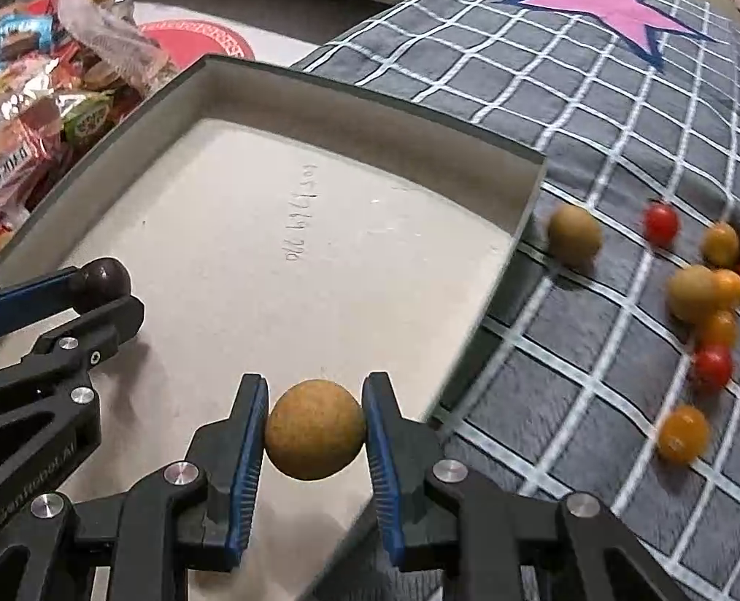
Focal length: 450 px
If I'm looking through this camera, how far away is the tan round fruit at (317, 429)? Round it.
About 0.10 m
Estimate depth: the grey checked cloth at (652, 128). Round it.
About 0.23 m
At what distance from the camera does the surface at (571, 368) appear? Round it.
About 0.17 m
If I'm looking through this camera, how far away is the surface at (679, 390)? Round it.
About 0.16 m
